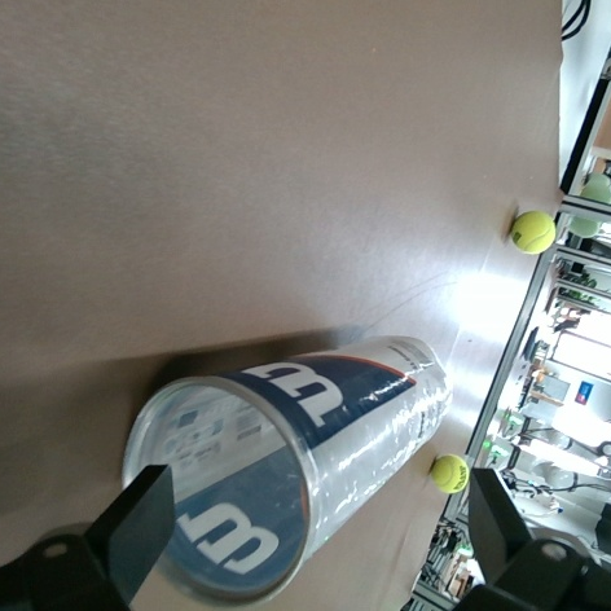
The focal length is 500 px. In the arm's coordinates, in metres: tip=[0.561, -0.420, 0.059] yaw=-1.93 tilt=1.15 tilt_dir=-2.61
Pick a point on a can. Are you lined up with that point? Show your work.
Can: pixel (321, 416)
Where the gripper would land if lowered vertically: (320, 495)
Gap right in the image ~ 0.022 m
Gap up in the image ~ 0.010 m
Image right, in the arm's axes = (cos(yaw), sin(yaw)) = (cos(-1.93), sin(-1.93)) = (-0.352, -0.936)
Image up, in the arm's axes = (-sin(yaw), cos(yaw)) = (0.936, -0.352)
Move = gap right * image right + gap up * image up = 0.022 * (-0.352, -0.936) + 0.010 * (0.936, -0.352) = (0.002, -0.024) m
Goal = tip + move = (0.561, -0.420) + (0.002, -0.024) = (0.563, -0.444) m
Length of the move = sqrt(0.002**2 + (-0.024)**2) = 0.024 m
Lined up (within 0.02 m)? 0.024 >= 0.02, so no
